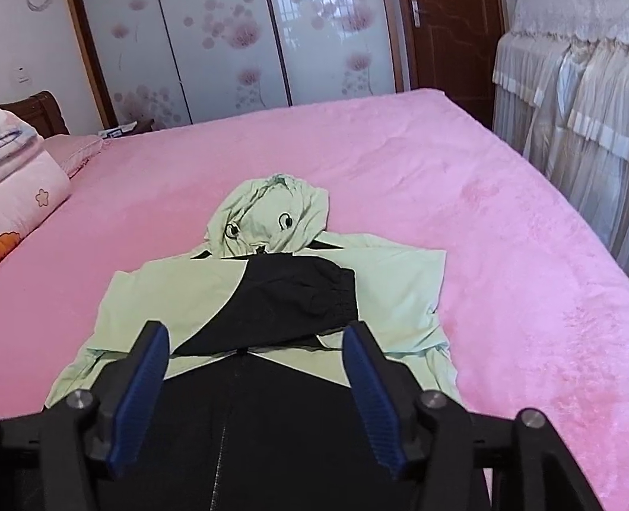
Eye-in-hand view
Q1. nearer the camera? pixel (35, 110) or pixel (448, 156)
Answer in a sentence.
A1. Pixel (448, 156) is in front.

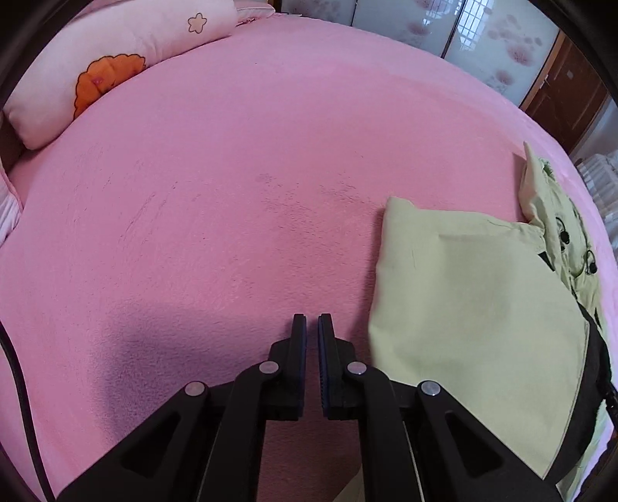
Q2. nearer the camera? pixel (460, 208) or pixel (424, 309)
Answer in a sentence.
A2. Pixel (424, 309) is in front.

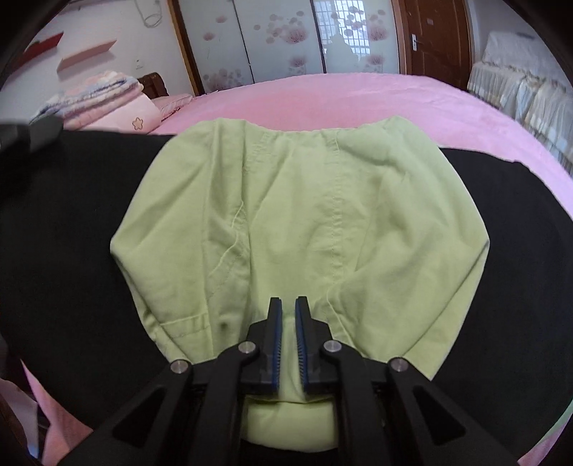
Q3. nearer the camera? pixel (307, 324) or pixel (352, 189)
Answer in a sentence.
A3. Pixel (307, 324) is in front.

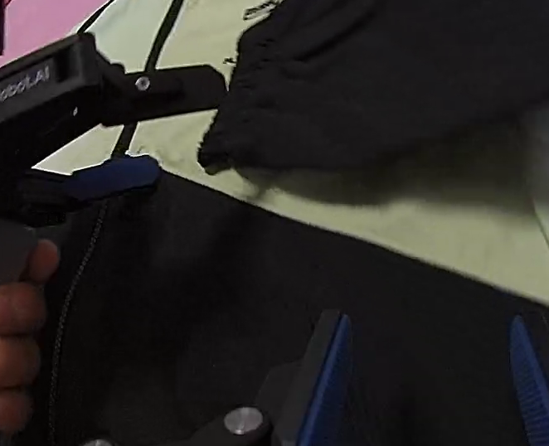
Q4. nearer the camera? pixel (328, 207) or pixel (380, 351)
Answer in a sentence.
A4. Pixel (380, 351) is in front.

